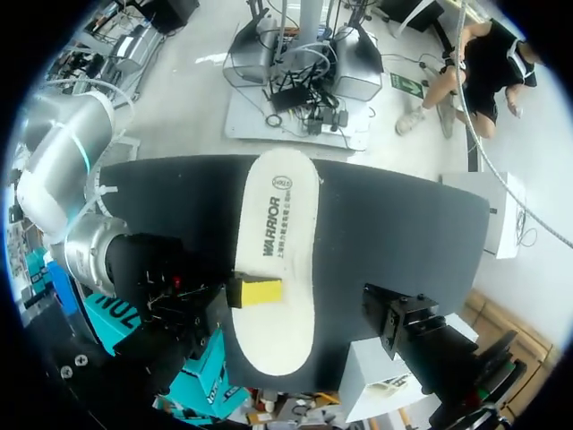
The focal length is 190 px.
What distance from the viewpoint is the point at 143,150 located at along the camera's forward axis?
973mm

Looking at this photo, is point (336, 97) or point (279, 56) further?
point (336, 97)

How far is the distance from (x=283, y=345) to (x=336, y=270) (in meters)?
0.209

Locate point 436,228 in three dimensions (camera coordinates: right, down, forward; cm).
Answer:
(33.2, 2.2, 34.1)

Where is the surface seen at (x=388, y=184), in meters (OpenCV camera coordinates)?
(0.186, -0.066, 0.327)

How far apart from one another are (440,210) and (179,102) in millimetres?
1453

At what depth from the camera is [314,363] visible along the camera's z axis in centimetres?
40.0

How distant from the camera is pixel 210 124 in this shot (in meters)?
0.960

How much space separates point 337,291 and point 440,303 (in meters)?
0.346

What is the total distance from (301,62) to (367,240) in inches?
36.06

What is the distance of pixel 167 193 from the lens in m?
0.326

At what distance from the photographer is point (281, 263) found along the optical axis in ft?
0.541

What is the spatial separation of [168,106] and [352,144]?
4.027 feet

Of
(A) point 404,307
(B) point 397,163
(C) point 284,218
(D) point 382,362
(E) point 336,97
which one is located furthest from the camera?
(B) point 397,163

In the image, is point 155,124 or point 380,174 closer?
point 380,174

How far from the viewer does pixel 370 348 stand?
0.354 metres

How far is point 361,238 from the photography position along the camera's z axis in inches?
13.48

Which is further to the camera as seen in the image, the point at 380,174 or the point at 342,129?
the point at 342,129

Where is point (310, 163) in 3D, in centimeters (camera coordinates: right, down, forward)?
(1.6, -4.9, 16.1)

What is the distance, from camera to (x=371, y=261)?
0.350 m

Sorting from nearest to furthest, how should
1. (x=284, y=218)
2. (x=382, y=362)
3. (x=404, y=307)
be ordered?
(x=404, y=307), (x=284, y=218), (x=382, y=362)

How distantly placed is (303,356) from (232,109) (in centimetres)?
110.2

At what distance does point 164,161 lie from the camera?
31.6 centimetres
